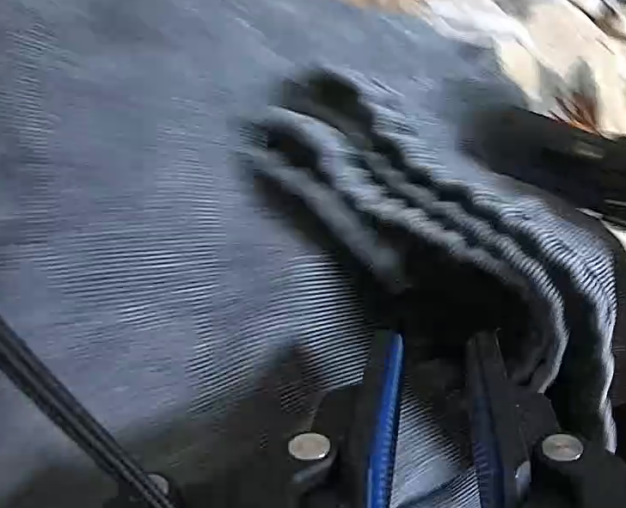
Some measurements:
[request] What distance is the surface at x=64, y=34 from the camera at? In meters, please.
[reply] 0.110 meters
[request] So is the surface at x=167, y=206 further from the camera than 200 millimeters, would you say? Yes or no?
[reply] no
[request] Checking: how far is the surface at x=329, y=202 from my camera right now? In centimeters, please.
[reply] 15.6 centimeters
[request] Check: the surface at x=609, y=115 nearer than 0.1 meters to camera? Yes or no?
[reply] no
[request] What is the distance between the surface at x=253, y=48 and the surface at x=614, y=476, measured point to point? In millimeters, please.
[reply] 146 millimeters
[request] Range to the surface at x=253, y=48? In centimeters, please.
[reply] 15.4 centimeters
